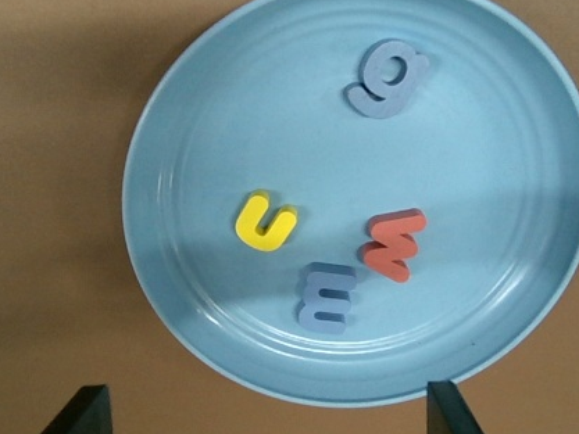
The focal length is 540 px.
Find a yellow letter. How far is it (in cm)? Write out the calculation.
Position in the image: (253, 225)
Endpoints: (241, 210), (287, 235)
Size in the image = sqrt((287 - 241)**2 + (235 - 210)**2) = 52 px
Physical size ~ 2.3 cm
Distance from the camera = focal length * physical size / size in the image = 540 * 2.3 / 52 = 23.9 cm
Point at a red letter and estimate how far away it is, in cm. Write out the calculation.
Position in the image: (393, 243)
Endpoints: (381, 274), (401, 210)
Size in the image = sqrt((401 - 381)**2 + (274 - 210)**2) = 67 px
Physical size ~ 3.1 cm
Distance from the camera = focal length * physical size / size in the image = 540 * 3.1 / 67 = 25.0 cm
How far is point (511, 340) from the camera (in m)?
0.249
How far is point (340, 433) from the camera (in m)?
0.302
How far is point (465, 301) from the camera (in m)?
0.263
